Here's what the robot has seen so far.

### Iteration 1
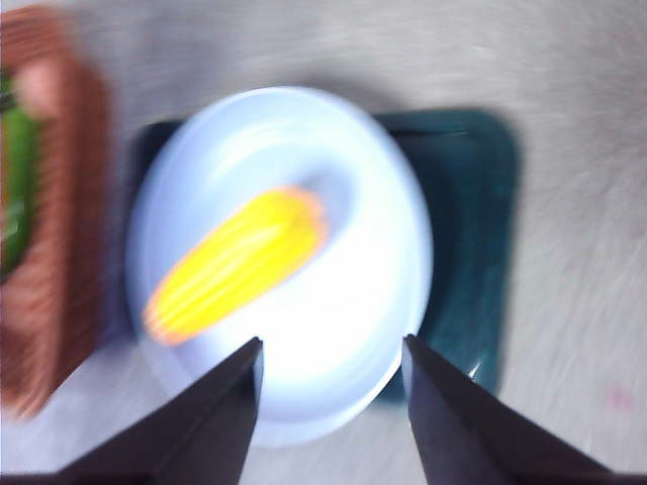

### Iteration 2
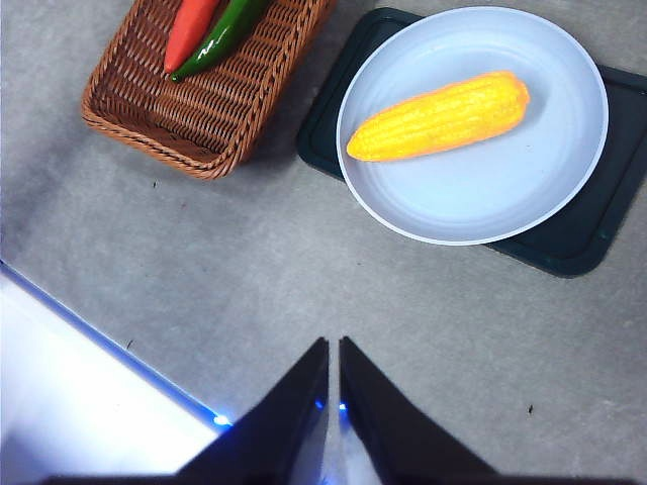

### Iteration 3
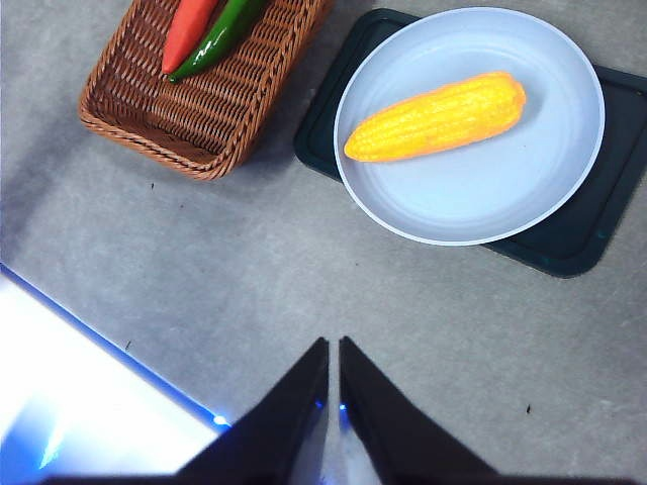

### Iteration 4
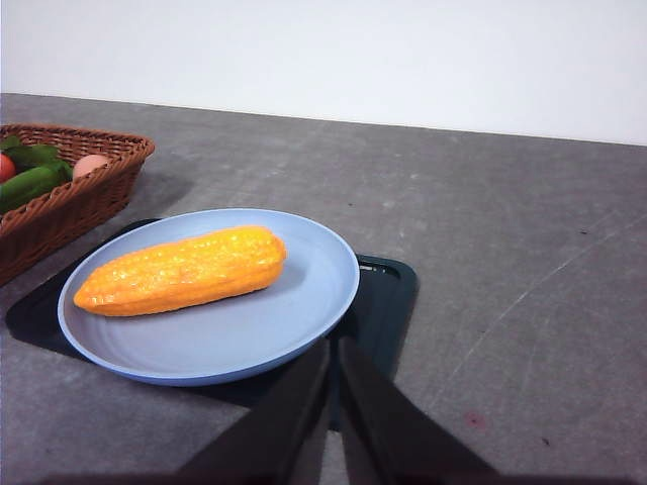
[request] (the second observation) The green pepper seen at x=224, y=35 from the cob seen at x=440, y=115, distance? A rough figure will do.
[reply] Measured in 3D, the distance from the green pepper seen at x=224, y=35 to the cob seen at x=440, y=115 is 228 millimeters.
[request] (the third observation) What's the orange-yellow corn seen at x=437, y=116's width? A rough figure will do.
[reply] The width across the orange-yellow corn seen at x=437, y=116 works out to 44 millimeters.
